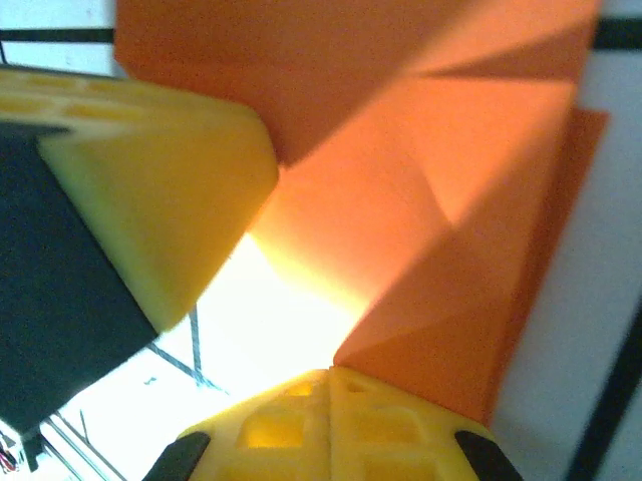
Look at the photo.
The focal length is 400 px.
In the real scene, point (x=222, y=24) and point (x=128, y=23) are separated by 33 millimetres, point to point.
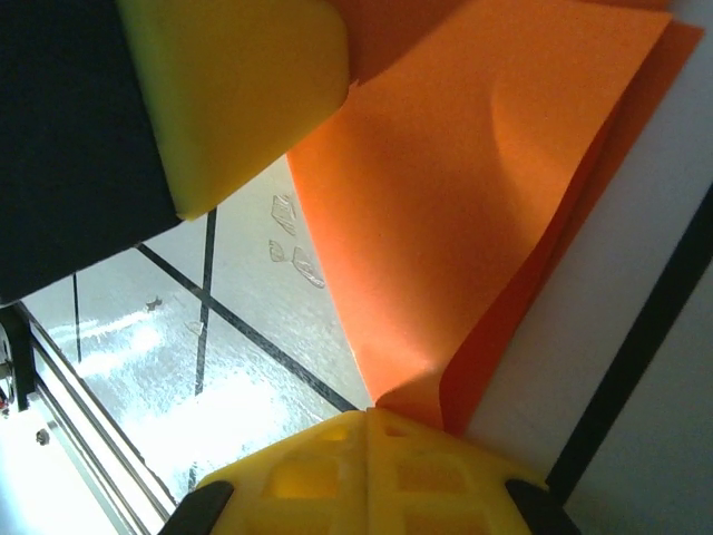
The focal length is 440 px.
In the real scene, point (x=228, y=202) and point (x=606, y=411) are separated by 94 millimetres, point to point.
